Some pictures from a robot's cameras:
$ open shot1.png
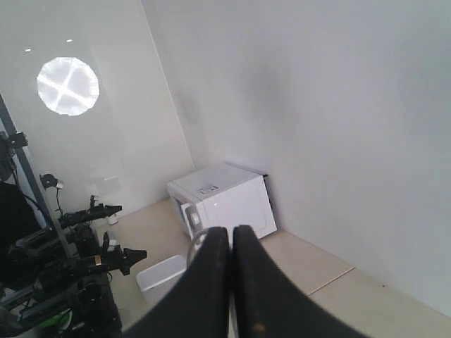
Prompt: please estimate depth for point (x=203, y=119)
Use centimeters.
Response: Point (x=203, y=119) sits about 173 cm away.

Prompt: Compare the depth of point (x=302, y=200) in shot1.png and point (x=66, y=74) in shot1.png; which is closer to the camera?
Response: Closer: point (x=302, y=200) in shot1.png

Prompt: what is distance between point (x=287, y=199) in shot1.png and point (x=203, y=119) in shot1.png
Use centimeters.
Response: Approximately 67 cm.

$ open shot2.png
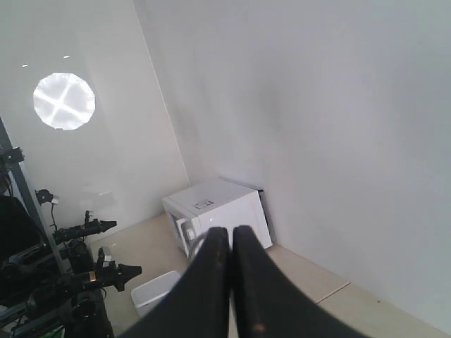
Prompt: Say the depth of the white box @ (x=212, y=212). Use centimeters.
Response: Roughly 127 cm.

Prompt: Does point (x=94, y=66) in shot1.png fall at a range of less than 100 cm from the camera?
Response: No

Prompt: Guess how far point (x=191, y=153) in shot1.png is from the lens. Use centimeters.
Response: Roughly 213 cm from the viewpoint.

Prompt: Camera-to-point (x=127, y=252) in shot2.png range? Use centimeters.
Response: Looks like 175 cm.

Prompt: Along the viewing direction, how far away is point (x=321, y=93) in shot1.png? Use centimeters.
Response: That's 90 cm.

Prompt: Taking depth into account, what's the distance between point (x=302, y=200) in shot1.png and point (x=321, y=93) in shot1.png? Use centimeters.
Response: Close to 41 cm.

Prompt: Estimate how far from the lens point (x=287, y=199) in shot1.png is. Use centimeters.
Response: About 126 cm.

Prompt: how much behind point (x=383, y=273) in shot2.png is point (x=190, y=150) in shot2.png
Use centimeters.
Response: Approximately 104 cm.

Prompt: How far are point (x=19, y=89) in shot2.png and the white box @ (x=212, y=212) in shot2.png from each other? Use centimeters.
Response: Best guess: 125 cm.

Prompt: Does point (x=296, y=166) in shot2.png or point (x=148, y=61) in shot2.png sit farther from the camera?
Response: Looks like point (x=148, y=61) in shot2.png.

